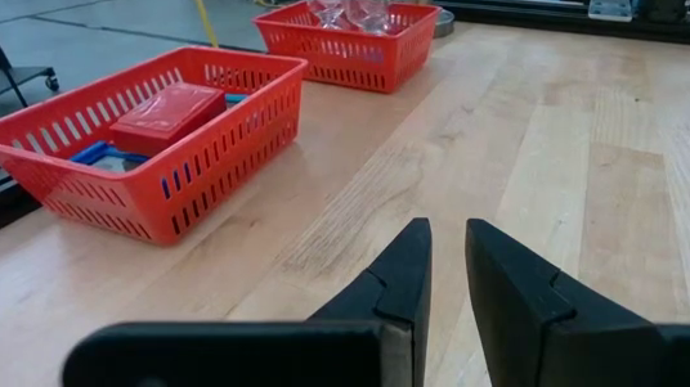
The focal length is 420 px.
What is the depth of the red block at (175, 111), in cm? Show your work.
True size ~ 6.4 cm
Edge pixels: (118, 147), (214, 88)
Size in the image = sqrt((214 - 118)**2 + (147 - 88)**2) = 113 px
Depth = focal length * true size / size in the image = 420 * 6.4 / 113 = 23.8 cm
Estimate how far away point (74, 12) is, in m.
3.778
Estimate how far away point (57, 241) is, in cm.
21.8
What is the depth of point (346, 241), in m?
0.217
